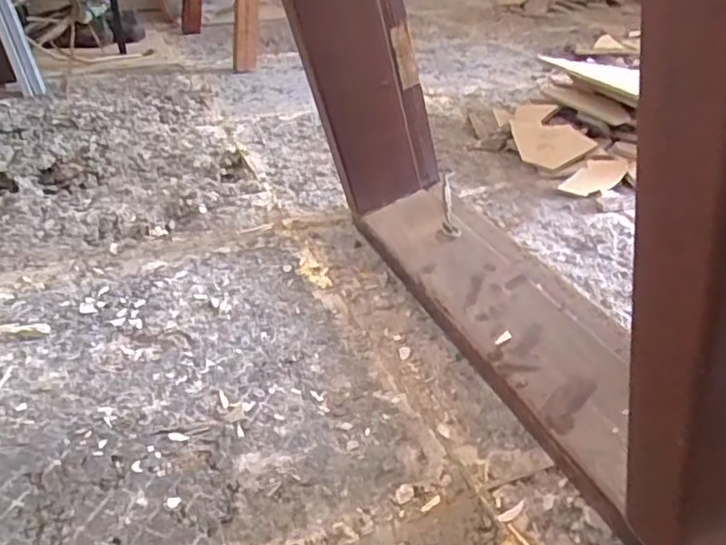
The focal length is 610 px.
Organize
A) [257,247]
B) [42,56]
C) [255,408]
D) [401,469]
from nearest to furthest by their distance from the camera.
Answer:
[401,469], [255,408], [257,247], [42,56]

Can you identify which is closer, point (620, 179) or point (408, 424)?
point (408, 424)

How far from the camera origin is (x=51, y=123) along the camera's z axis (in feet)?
4.147

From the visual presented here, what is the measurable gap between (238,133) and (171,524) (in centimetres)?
91.0

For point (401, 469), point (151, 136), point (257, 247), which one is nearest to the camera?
point (401, 469)

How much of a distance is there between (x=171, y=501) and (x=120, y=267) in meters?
0.403

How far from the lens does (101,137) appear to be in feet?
3.940

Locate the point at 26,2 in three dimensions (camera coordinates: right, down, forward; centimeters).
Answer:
(-95.9, -76.8, 169.2)

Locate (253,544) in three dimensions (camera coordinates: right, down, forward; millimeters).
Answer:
(-86, 212, 469)

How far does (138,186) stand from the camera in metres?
1.022

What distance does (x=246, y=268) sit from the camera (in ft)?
2.643

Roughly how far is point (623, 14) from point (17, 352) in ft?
8.710

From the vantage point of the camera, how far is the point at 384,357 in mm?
662

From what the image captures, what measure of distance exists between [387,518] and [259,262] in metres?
0.424

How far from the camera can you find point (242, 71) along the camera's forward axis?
163.0cm

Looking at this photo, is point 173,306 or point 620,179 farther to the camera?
point 620,179

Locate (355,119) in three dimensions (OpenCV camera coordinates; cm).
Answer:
(-1.0, -19.7, 78.0)

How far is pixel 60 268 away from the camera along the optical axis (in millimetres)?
793

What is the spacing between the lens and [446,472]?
0.535 meters

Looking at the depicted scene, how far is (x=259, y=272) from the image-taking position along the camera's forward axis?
799 mm

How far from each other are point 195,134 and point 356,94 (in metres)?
0.578

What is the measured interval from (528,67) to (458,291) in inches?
48.09

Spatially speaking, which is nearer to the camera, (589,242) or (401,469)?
(401,469)
